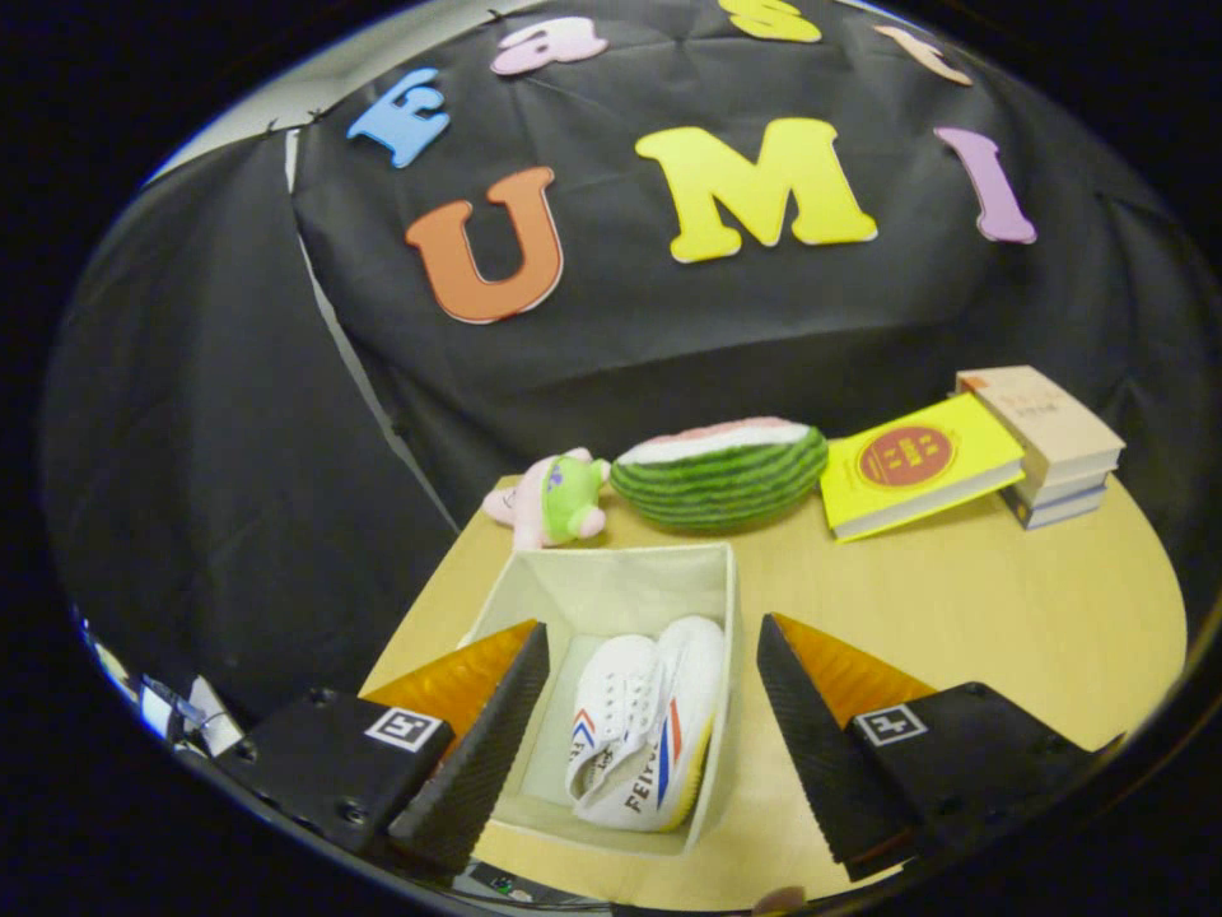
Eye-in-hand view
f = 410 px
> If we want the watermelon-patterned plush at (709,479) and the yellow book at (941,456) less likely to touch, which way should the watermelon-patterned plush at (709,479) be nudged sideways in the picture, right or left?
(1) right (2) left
2
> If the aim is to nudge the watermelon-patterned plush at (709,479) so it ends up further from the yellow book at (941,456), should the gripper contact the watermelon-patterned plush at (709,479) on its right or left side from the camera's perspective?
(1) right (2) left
1
